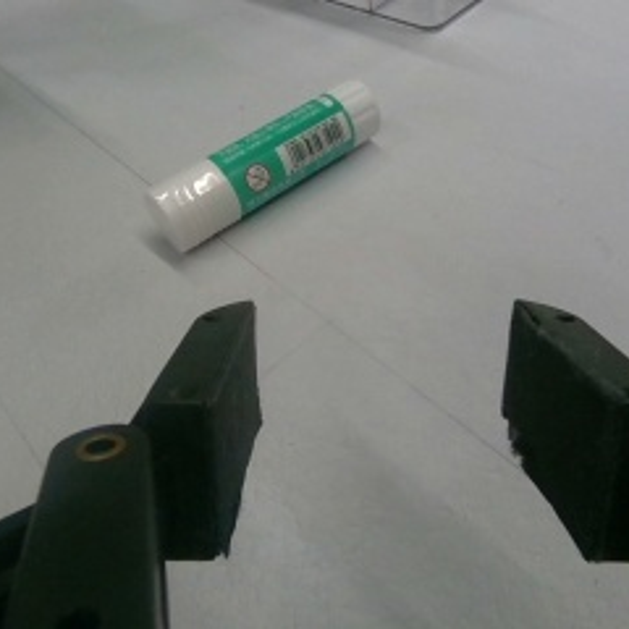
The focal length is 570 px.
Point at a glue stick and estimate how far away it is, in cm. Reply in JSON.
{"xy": [226, 187], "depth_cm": 20.1}
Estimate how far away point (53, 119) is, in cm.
28.1
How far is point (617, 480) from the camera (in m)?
0.072
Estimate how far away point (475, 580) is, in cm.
13.5
